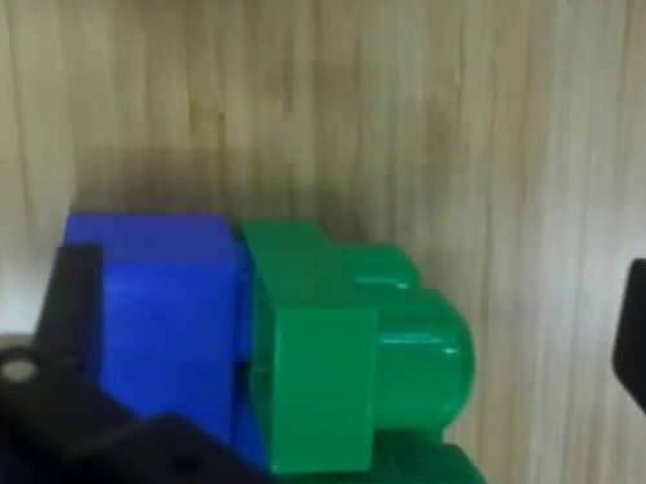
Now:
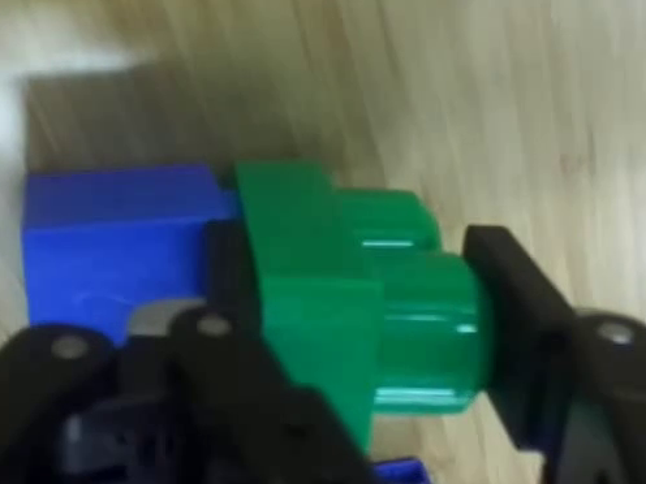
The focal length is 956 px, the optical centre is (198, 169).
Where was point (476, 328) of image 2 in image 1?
on the gripper
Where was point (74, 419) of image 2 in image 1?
on the gripper
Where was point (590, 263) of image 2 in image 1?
hidden
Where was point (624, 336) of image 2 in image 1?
on the gripper
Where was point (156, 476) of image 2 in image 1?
on the gripper
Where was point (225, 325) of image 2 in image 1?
on the gripper
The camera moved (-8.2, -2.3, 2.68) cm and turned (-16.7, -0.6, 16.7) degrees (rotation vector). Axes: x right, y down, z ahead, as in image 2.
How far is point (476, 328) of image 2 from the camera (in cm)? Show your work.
In image 1: it moves with the camera, so can't triangulate
Depth by eye ≈ 14.8 cm
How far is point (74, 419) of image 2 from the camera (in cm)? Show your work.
In image 1: it moves with the camera, so can't triangulate
Depth by eye ≈ 10.8 cm
